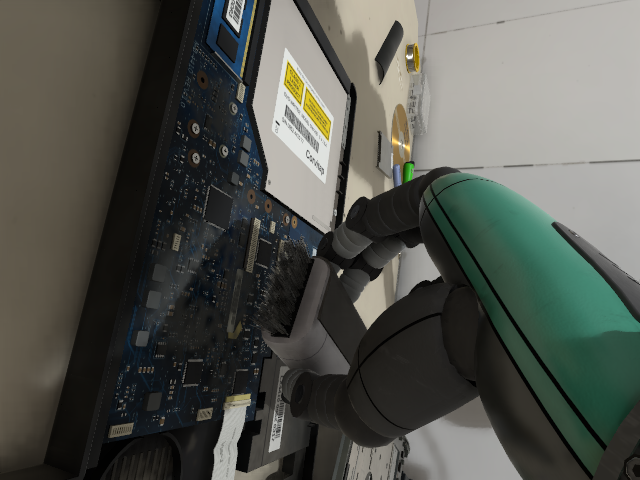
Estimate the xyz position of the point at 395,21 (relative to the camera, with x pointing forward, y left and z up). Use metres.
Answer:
(0.586, -0.107, 0.309)

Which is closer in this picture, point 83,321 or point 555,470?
point 555,470

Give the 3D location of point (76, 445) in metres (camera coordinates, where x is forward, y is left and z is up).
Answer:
(0.140, 0.082, -0.070)

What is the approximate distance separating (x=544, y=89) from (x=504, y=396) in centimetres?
72.3

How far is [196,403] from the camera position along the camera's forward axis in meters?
0.197

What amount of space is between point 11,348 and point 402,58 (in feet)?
2.065

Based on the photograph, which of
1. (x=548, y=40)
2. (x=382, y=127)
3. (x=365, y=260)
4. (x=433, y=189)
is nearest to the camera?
(x=433, y=189)

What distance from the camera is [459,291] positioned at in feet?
0.326

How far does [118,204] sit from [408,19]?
645 millimetres

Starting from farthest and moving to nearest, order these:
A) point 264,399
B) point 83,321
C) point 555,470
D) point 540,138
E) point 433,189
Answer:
point 540,138 > point 264,399 > point 83,321 > point 433,189 > point 555,470

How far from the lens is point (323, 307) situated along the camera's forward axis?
6.59 inches

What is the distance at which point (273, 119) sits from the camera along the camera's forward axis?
25.3 cm

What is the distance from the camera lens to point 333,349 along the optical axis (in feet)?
0.580

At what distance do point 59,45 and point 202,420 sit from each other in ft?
0.557

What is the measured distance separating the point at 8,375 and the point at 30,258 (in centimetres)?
3.8

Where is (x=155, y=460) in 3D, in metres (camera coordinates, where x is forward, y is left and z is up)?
(0.188, 0.074, -0.100)

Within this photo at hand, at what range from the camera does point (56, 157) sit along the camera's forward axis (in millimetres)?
148

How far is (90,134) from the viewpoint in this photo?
0.526ft

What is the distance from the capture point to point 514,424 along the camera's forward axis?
0.245 ft

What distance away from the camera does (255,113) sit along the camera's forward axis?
235mm

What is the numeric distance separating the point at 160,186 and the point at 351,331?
10.6 centimetres

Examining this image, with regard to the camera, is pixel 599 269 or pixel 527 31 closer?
pixel 599 269

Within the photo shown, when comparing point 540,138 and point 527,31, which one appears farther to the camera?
point 527,31
